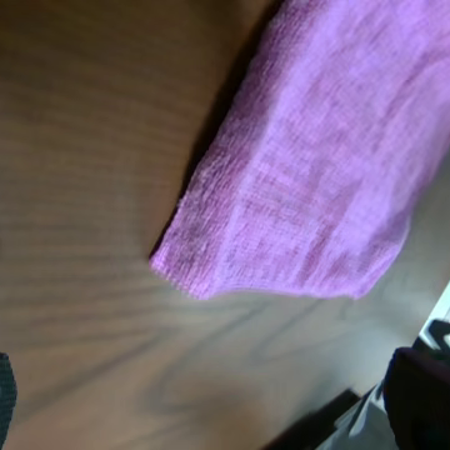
Query: which way to nudge the arm for the cloth seen at 379,75, left or right
Result: Right.
Query: Along the approach direction, how far is the cloth seen at 379,75 past the fingertips? No need to be exact. Don't use digits.
Result: Sixteen centimetres.
